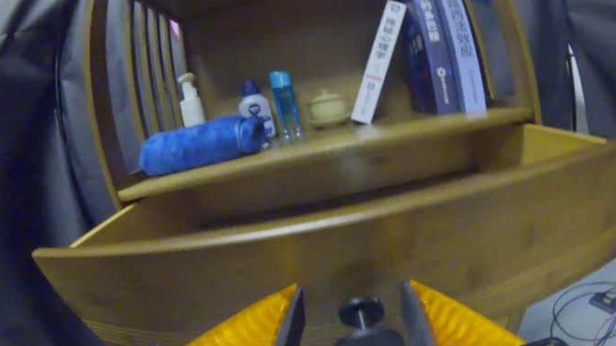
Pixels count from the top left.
the spot at pixel (452, 103) z distance from camera (inches) = 15.7
the white pump bottle @ (190, 102) z distance from camera (inches) = 21.2
the small pale lidded pot @ (328, 106) z distance from camera (inches) = 20.9
the rolled blue cloth @ (200, 143) z distance from camera (inches) = 14.3
the spot at pixel (258, 134) z distance from camera (inches) = 16.1
